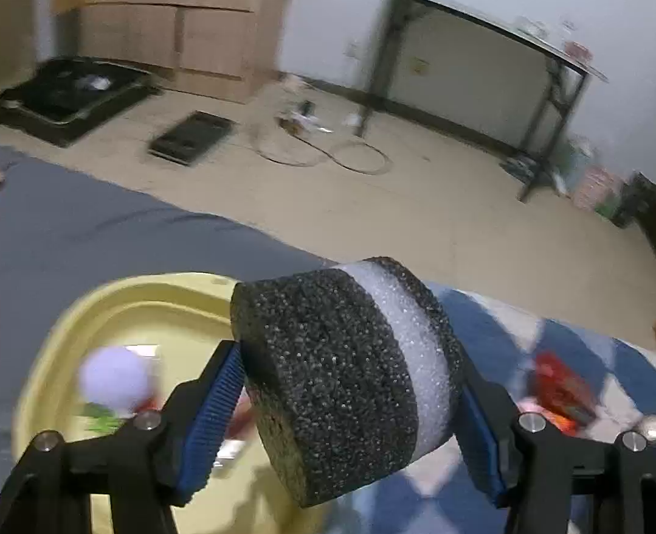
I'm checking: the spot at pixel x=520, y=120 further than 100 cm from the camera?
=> yes
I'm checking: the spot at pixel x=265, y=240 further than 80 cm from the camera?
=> no
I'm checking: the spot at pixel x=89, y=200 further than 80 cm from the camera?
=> no
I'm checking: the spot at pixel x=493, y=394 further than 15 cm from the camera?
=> no
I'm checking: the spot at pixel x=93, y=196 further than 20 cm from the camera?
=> yes
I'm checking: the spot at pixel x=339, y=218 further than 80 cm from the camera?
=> yes
